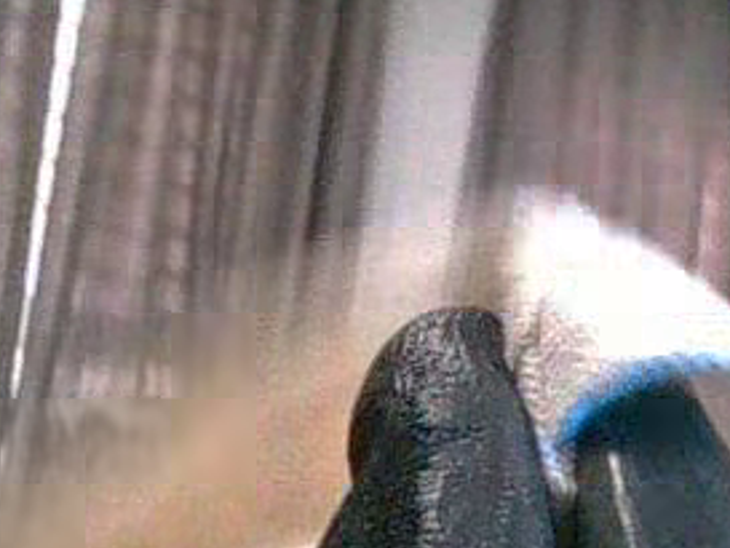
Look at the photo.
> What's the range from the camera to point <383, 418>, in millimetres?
73 mm
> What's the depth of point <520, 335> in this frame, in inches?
3.2 in
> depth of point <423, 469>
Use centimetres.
6.6 cm
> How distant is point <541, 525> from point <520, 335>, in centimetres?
2.0 cm
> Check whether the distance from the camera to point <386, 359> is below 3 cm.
No
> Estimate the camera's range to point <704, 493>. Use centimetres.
6.8 cm
